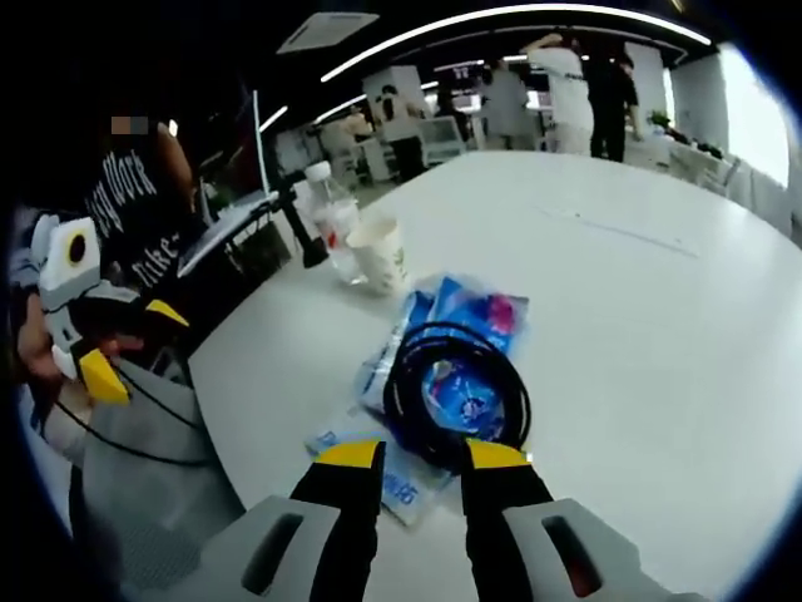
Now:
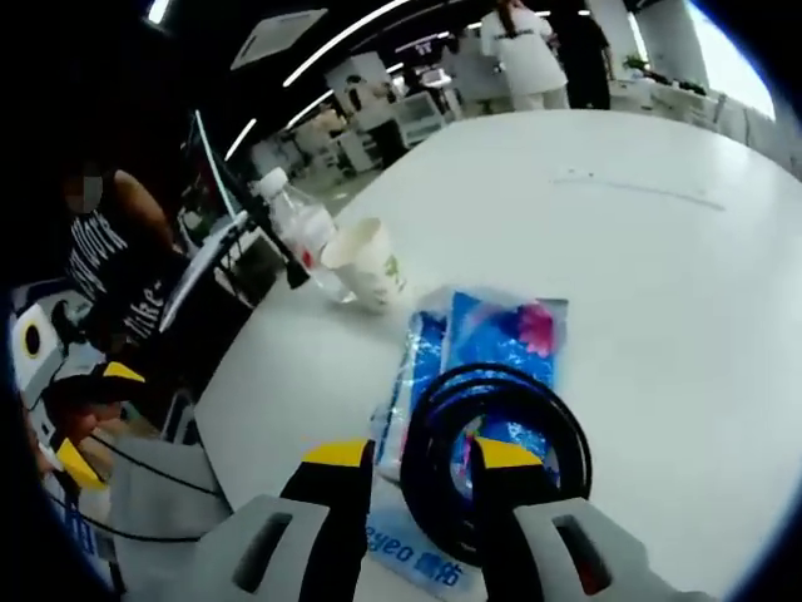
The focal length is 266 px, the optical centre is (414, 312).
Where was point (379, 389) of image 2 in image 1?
[372, 348]
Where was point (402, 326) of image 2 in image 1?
[399, 304]
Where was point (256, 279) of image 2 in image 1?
[259, 260]
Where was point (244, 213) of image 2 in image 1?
[276, 193]
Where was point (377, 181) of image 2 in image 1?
[396, 190]
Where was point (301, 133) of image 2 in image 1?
[327, 131]
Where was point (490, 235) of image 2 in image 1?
[482, 250]
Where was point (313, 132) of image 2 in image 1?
[339, 132]
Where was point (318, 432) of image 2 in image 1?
[314, 377]
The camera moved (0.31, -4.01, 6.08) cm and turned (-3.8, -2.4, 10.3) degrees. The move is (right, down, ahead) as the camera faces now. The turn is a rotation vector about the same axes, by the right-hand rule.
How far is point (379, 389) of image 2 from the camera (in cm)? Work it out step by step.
In image 1: (372, 348)
Lens distortion: small
With the camera's turn undone = (372, 348) rotated by (3.8, 2.4, -10.3) degrees = (389, 336)
Parallax in y = 336 - 389 = -53 px
Pixels from centre = 336 - 312 = 24 px
Depth = (focal length · move down - pixels from centre · move ahead) / parallax = (266 · (-4.01) - 24 · 6.08) / (-53) = (-1066.66 - 145.92) / (-53) = -1212.58 / (-53) = 22.9 cm
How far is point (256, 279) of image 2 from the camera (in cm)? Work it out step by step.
In image 1: (259, 260)
Lens distortion: too large to triangulate
Estimated depth ≈ 152.0 cm
